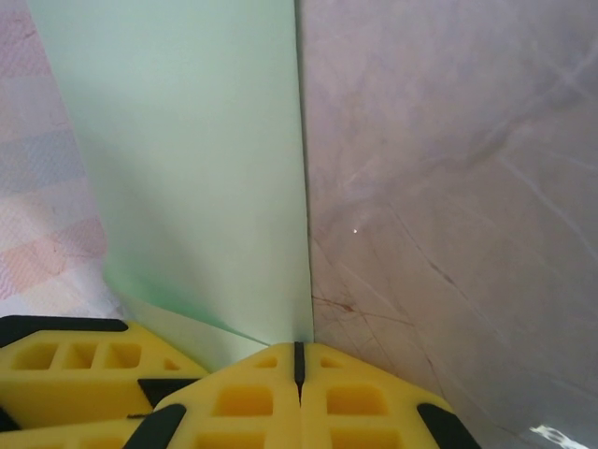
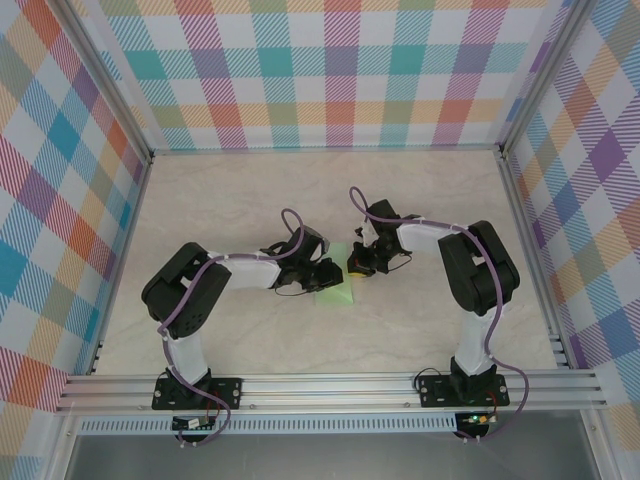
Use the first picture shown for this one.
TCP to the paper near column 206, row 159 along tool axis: 0.7 inches
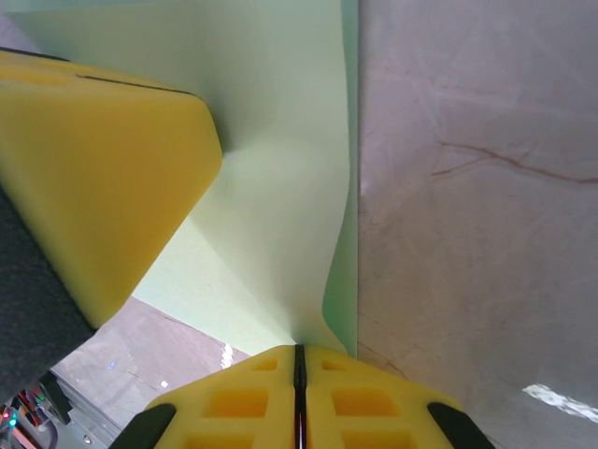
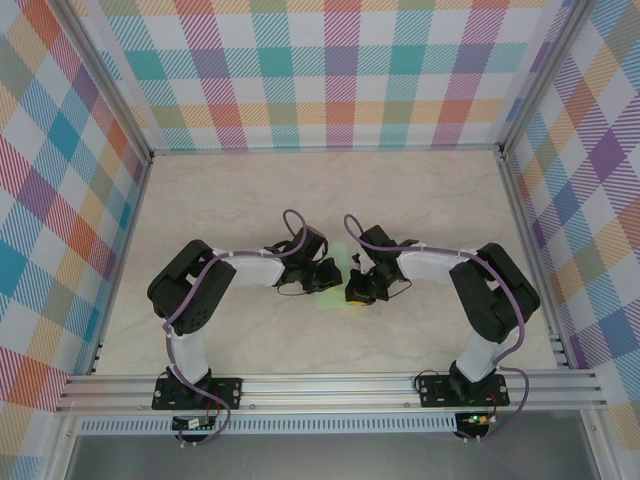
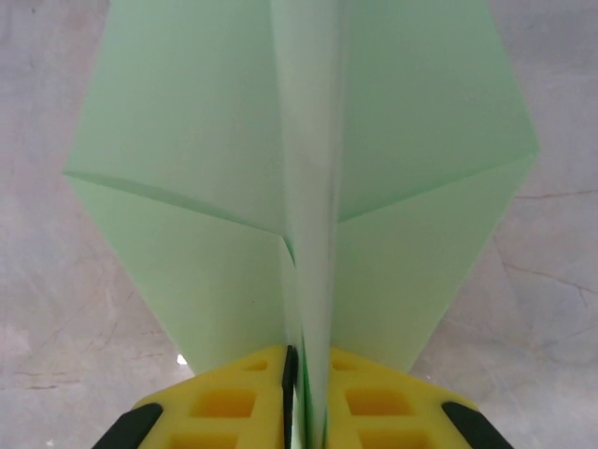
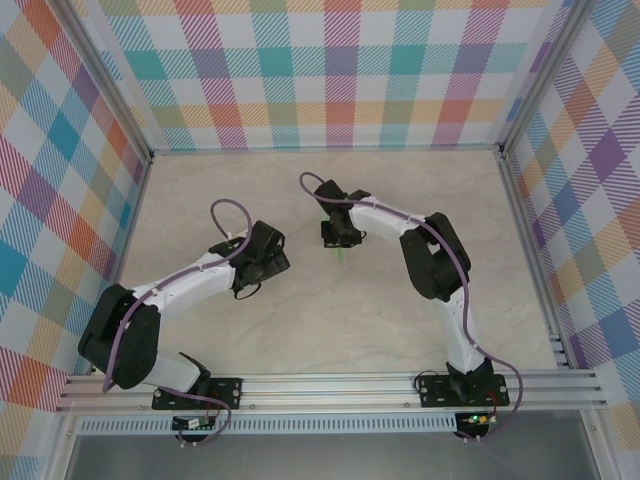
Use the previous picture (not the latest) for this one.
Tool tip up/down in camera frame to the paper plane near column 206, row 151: up
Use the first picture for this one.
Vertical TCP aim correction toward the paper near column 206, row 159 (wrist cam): up
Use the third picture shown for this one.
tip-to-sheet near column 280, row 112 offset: 0.2 inches left, then 2.4 inches up, then 0.1 inches forward
